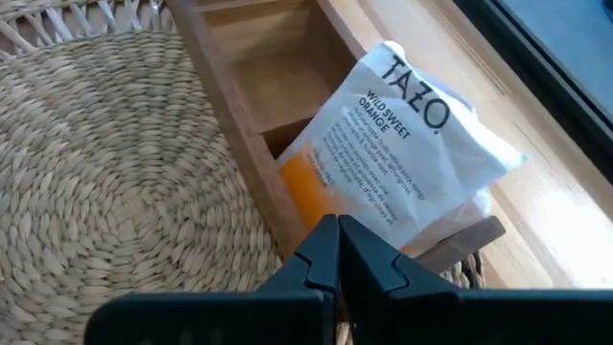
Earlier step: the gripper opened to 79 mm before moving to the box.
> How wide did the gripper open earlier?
79 mm
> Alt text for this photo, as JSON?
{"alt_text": "A Tazo Wild Sweet Orange packet in a wooden box beside a woven mat, with a dark gripper in front"}
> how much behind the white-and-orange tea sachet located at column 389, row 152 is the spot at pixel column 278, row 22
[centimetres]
7.3 cm.
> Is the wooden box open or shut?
open
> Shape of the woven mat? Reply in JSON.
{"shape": "round"}
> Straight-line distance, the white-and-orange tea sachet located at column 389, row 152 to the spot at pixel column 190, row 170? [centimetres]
11.0 cm.
